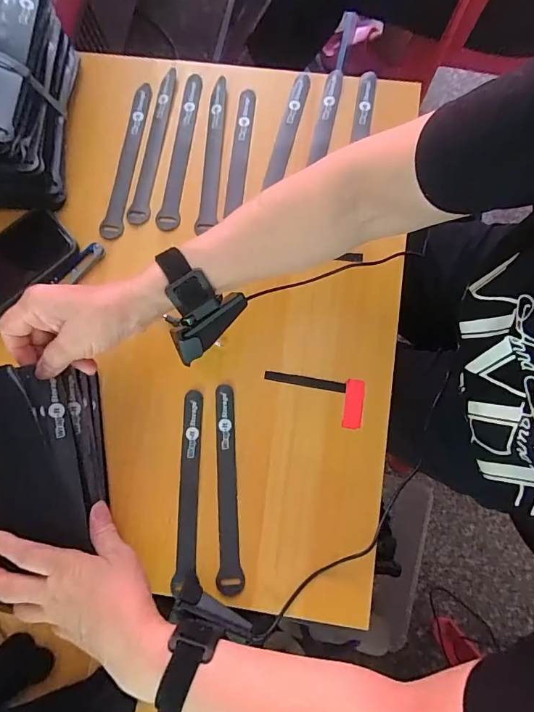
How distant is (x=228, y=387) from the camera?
42.9cm

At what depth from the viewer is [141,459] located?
413mm

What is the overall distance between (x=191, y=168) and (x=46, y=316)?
255mm

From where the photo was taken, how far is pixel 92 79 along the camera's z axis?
1.739ft

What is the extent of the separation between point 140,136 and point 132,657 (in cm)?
52.2

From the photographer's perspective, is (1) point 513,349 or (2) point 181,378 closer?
(1) point 513,349

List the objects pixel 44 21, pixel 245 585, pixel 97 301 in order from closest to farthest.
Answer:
1. pixel 97 301
2. pixel 245 585
3. pixel 44 21

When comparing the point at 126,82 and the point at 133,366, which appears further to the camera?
the point at 126,82

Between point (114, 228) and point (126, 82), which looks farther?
point (126, 82)

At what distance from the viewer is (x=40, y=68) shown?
0.45 metres

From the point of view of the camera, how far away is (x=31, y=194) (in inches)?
17.99

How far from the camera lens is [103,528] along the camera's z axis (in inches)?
14.56

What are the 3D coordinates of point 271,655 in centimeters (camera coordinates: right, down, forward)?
(0.4, 23.3, 31.5)

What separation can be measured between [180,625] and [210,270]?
286 millimetres

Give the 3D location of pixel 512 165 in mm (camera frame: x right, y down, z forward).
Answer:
(203, -157, 341)

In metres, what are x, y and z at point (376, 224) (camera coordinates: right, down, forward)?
(0.094, -0.112, 0.355)

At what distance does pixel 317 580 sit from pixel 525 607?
775 mm

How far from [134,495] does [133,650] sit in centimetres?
13.7

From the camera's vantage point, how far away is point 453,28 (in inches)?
28.44

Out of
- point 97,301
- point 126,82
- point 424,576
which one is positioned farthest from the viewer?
point 424,576

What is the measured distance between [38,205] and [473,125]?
17.19 inches

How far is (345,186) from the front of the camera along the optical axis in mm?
335

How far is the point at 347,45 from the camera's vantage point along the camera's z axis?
1.08 metres
